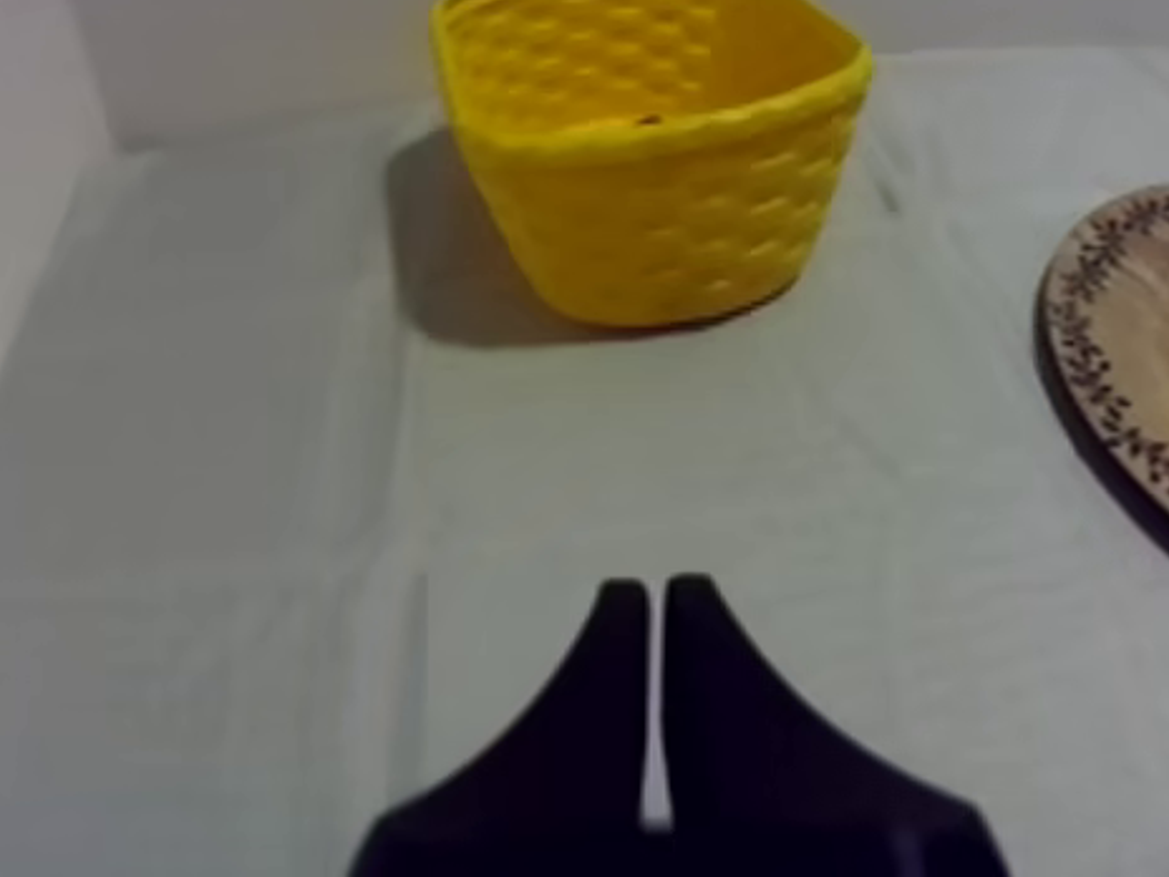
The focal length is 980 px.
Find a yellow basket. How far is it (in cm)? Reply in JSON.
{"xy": [656, 81], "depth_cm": 58.4}
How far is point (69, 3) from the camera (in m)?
0.57
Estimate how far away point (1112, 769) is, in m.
0.28
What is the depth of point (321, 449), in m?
0.42
